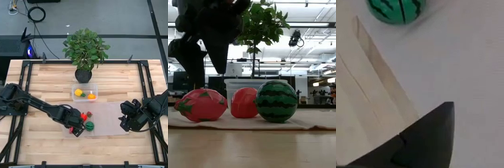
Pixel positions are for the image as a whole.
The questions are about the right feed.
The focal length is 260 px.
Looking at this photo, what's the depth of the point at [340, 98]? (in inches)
That's 13.7 inches.
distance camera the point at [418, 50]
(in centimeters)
Roughly 31.4 centimeters from the viewpoint.
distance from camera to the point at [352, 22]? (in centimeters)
It's 35.2 centimeters away.
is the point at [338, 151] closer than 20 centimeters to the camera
No
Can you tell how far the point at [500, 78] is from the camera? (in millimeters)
That's 274 millimeters.
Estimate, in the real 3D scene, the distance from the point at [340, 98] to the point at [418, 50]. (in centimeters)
About 11.3 centimeters.
